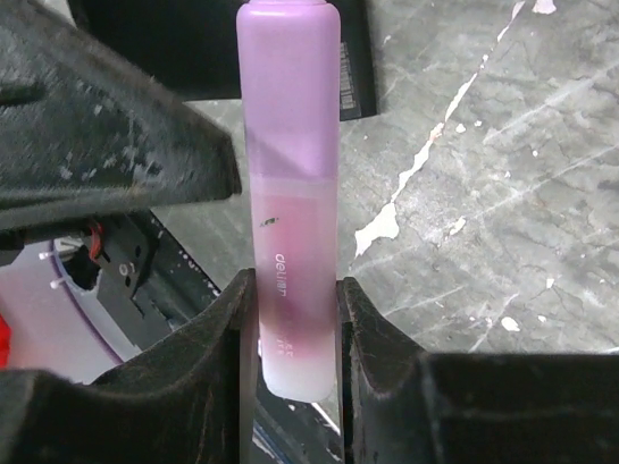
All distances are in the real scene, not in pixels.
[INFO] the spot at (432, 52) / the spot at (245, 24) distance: 0.149 m
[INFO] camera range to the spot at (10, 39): 0.082 m
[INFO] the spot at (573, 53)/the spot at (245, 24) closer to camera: the spot at (245, 24)
